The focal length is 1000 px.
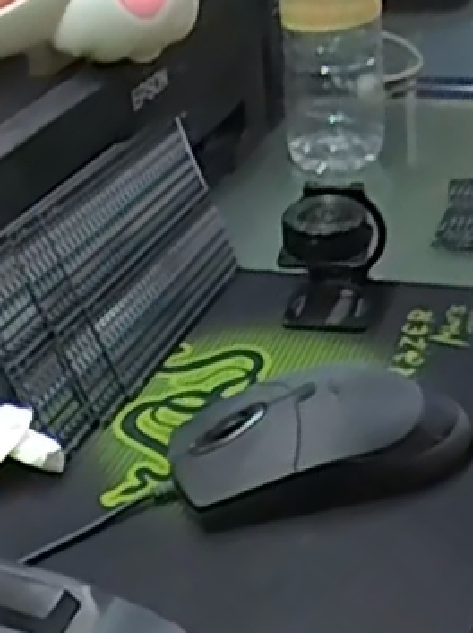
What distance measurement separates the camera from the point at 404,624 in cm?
30.9

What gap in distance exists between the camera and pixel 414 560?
0.330m

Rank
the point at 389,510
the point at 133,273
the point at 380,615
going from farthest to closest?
the point at 133,273
the point at 389,510
the point at 380,615

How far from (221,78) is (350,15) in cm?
9.3

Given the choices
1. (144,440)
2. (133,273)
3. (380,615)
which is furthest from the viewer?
(133,273)

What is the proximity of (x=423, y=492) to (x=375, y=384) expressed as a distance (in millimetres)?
43

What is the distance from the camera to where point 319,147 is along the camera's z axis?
0.664 meters

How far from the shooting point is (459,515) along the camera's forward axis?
0.354m

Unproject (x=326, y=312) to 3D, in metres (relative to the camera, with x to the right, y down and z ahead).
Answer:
(0.045, -0.002, 0.500)

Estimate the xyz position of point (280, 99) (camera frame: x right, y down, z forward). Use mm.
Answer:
(29, -144, 666)

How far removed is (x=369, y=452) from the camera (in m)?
0.357

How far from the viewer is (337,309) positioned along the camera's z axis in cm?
50.0

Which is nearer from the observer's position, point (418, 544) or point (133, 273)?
point (418, 544)

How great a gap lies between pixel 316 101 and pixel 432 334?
0.826 feet

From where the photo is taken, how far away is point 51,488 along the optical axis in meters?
0.387

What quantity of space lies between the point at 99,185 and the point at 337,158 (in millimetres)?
253

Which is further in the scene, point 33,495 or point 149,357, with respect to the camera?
point 149,357

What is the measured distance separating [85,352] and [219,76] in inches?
10.84

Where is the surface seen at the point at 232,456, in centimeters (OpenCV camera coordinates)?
(-0.2, 5.0, 35.8)

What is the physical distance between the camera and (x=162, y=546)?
1.170ft

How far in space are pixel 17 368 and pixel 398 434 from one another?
0.478 feet

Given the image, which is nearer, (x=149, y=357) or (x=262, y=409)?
(x=262, y=409)

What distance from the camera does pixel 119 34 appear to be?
17.36 inches
